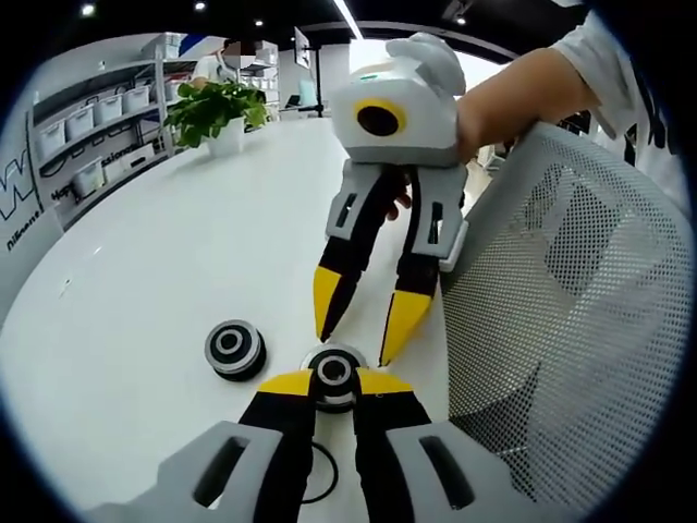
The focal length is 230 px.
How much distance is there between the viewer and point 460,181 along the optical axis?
0.121 metres

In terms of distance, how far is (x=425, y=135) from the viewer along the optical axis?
0.098 metres

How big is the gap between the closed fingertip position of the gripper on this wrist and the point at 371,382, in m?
0.025

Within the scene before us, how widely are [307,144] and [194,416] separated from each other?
761mm

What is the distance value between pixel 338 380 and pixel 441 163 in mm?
142

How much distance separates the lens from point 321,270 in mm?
154

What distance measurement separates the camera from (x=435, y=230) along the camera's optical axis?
13.0 cm

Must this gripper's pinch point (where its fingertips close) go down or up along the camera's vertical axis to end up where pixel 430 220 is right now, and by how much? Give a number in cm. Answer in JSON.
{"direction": "up", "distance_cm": 8.5}

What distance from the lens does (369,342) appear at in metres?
0.161

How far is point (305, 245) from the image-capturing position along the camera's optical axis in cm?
24.9

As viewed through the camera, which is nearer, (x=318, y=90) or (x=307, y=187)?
(x=307, y=187)

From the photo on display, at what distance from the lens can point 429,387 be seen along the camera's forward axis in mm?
132

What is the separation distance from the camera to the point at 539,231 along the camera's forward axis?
0.137 meters

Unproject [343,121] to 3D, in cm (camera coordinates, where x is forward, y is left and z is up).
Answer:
(10.7, 0.0, 7.7)

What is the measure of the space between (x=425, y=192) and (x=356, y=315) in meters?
0.106

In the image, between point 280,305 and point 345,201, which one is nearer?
point 345,201

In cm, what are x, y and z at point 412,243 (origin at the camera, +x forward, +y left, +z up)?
(13.0, -4.0, 1.3)

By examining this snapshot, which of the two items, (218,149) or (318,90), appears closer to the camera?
(218,149)

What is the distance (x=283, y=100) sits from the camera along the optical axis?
4.178 meters

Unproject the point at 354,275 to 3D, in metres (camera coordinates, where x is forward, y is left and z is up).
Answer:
(0.161, -0.007, -0.007)

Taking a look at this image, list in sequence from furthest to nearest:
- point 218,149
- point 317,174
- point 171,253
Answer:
point 218,149 → point 317,174 → point 171,253

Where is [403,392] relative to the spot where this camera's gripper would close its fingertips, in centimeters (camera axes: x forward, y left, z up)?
(-3.5, -2.0, 0.8)

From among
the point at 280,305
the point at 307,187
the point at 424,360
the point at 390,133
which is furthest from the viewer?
the point at 307,187

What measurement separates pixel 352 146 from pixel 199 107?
2.291 feet

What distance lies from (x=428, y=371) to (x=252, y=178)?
46.5cm

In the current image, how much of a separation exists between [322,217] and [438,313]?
0.618 ft

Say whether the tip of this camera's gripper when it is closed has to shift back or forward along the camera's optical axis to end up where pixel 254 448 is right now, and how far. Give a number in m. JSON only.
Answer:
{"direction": "back", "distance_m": 0.071}
